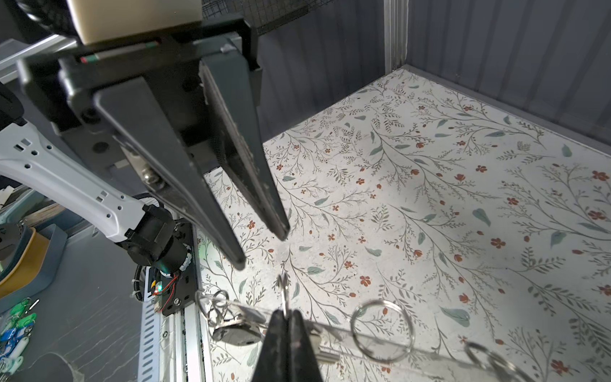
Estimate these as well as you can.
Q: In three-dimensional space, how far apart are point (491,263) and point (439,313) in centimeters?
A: roughly 11cm
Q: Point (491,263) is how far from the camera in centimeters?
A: roughly 37cm
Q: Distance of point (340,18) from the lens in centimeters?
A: roughly 67cm
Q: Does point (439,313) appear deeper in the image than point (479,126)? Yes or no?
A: no
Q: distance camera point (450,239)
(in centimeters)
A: roughly 41cm
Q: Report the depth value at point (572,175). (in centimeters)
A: roughly 42cm
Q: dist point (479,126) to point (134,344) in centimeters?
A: roughly 78cm
